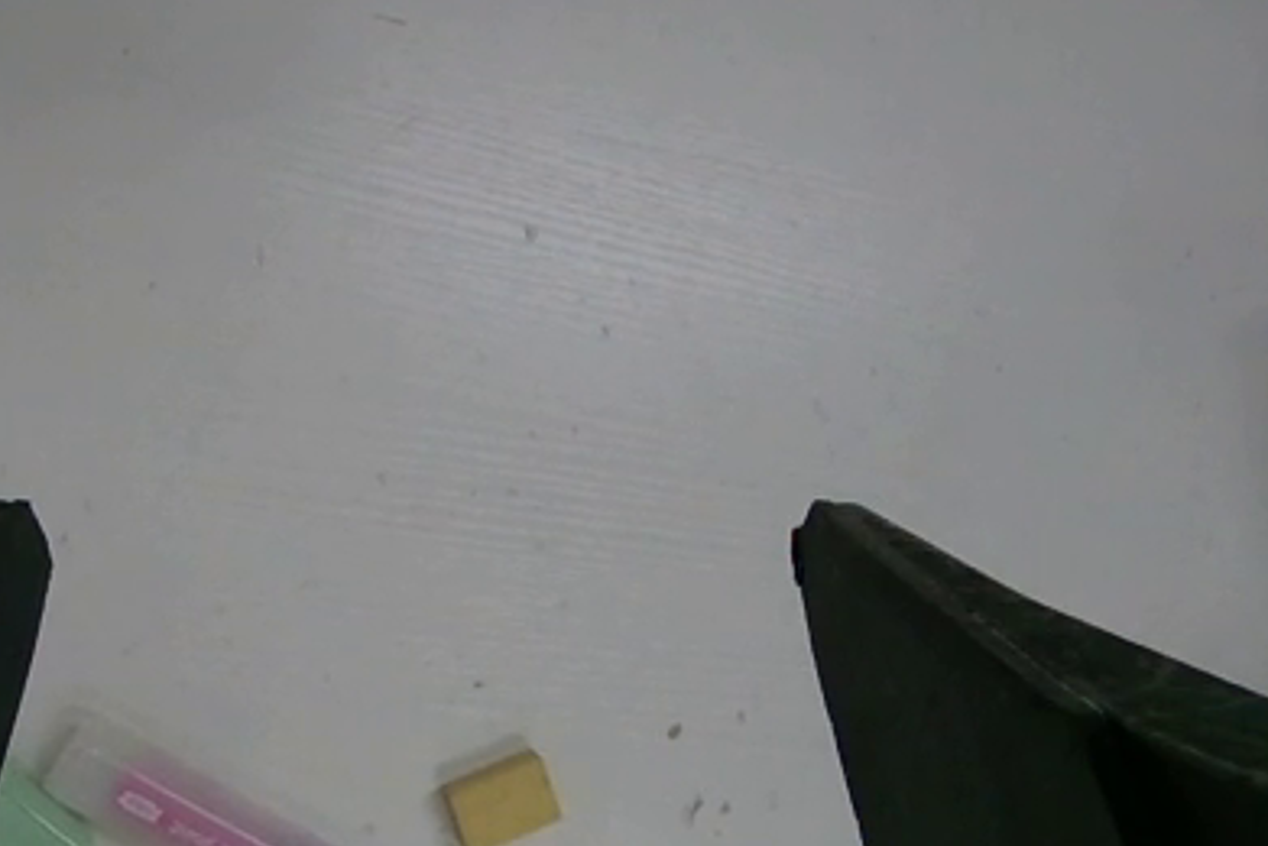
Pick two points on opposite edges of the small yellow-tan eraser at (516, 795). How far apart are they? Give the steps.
Real size ≈ 3.3 cm
Endpoints: (455, 823), (550, 781)
Size in pixels = sqrt((550 - 455)^2 + (823 - 781)^2) = 104 px
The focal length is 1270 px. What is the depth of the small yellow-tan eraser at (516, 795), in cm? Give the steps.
Distance from the camera = focal length * real size / size in pixels = 1270 * 3.3 / 104 = 40.3 cm
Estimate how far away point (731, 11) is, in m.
0.438
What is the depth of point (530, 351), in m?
0.417
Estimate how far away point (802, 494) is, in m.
0.440
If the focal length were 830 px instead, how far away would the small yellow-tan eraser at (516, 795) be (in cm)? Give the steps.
Distance from the camera = focal length * real size / size in pixels = 830 * 3.3 / 104 = 26.3 cm
